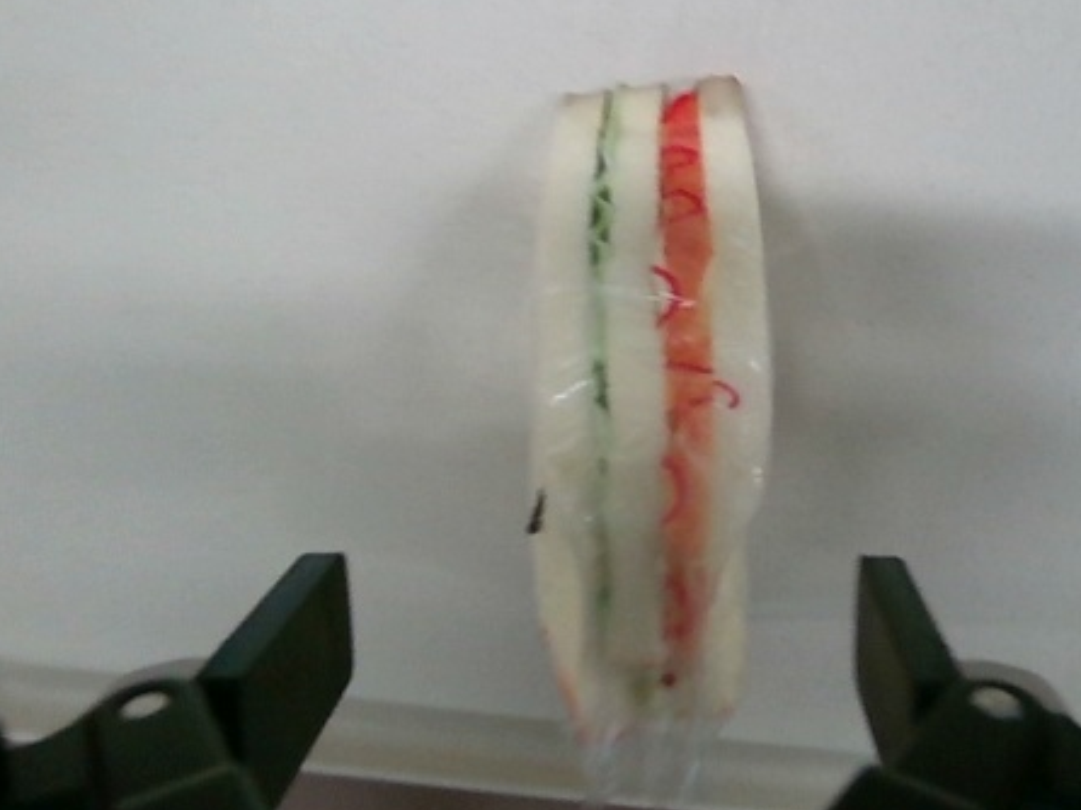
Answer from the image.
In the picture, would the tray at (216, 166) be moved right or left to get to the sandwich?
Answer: right
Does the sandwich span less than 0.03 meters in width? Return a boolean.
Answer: False
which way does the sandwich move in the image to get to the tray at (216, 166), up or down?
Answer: up
